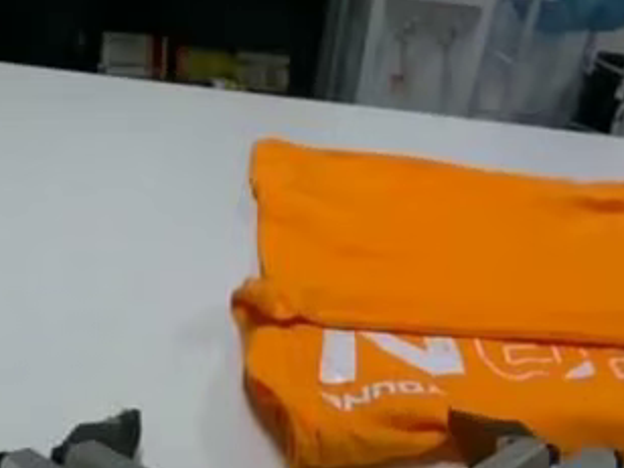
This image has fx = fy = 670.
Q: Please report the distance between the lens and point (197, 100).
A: 0.584 m
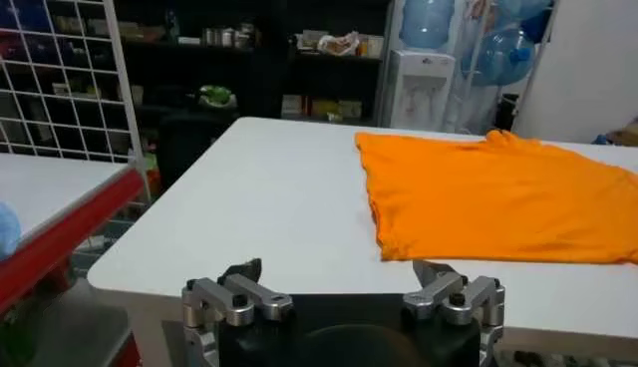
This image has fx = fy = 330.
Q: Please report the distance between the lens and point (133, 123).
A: 0.569 m
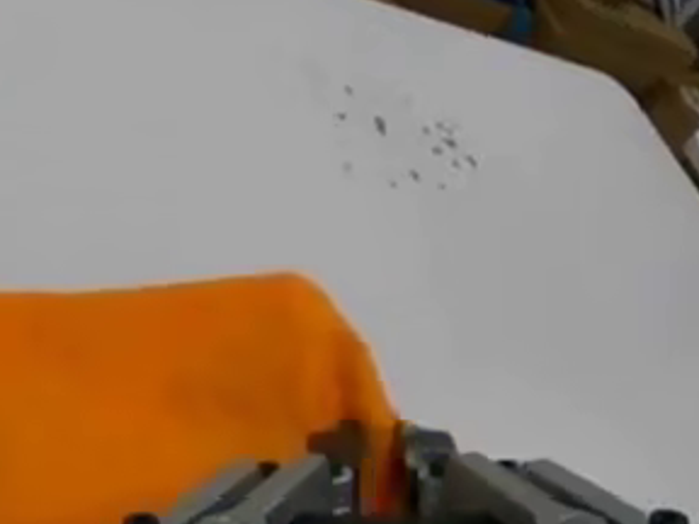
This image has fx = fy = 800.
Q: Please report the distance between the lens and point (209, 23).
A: 0.477 m
